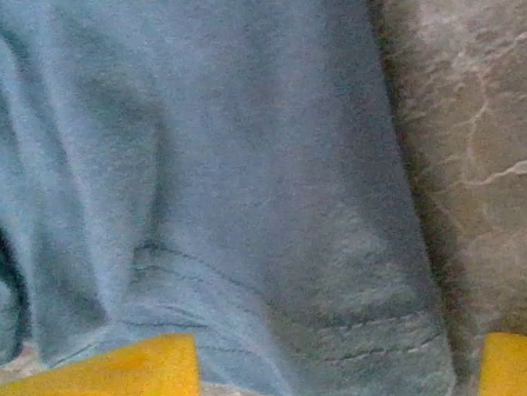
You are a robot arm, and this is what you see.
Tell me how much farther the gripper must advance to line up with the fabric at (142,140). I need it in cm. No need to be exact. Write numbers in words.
three centimetres
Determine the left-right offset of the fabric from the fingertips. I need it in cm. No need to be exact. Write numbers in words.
four centimetres to the left
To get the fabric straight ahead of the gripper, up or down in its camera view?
up
